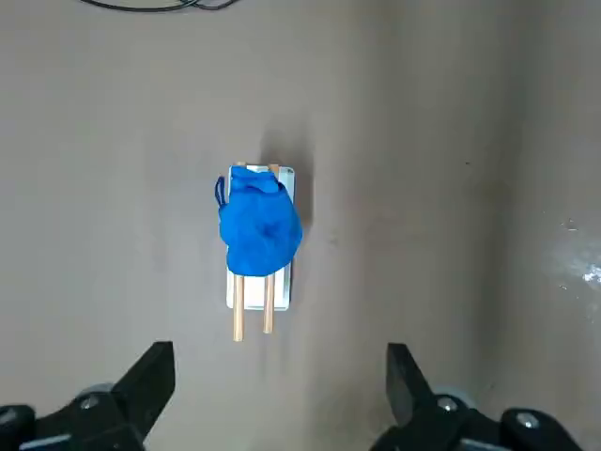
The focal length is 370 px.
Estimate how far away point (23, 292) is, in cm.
62.0
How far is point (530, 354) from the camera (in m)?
0.643
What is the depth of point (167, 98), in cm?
58.3
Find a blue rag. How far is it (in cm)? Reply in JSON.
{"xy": [259, 227], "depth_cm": 45.4}
